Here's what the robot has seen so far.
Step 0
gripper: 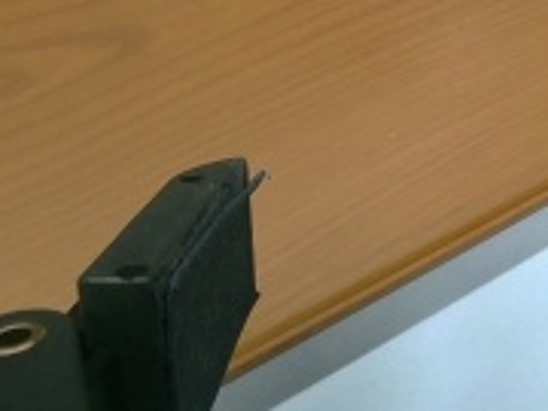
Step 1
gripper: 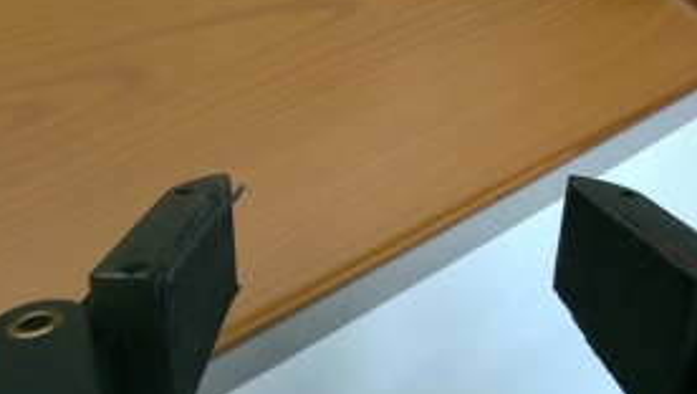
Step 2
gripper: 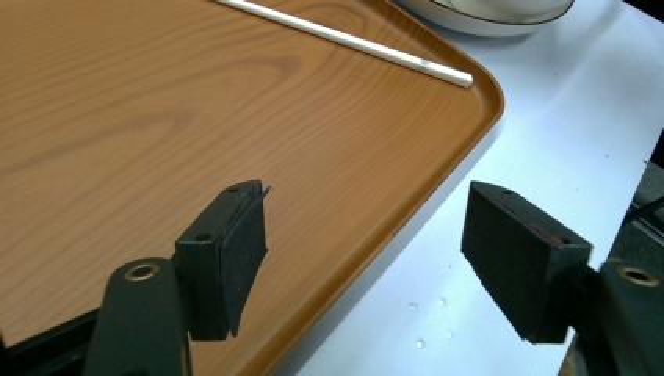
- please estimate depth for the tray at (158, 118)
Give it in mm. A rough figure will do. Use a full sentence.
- The distance between the lens and the tray at (158, 118) is 178 mm.
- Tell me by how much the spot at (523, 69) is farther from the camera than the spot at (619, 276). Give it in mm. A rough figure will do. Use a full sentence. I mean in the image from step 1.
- The range offset of the spot at (523, 69) beyond the spot at (619, 276) is 162 mm.
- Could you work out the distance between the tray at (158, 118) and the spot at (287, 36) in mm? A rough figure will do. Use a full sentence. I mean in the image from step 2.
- Measured in 3D, the distance from the tray at (158, 118) to the spot at (287, 36) is 101 mm.
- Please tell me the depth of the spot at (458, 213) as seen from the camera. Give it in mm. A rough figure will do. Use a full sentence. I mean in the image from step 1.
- Relative to the camera, the spot at (458, 213) sits at a depth of 188 mm.
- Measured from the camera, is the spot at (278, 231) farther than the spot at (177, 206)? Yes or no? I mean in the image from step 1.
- Yes
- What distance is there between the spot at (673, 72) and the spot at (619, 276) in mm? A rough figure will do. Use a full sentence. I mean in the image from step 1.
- The spot at (673, 72) and the spot at (619, 276) are 215 mm apart.
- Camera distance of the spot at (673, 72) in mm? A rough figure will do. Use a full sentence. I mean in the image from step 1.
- The distance from the camera to the spot at (673, 72) is 255 mm.
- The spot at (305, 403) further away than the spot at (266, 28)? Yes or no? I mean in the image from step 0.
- No
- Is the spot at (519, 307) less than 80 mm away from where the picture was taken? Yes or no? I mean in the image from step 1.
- No
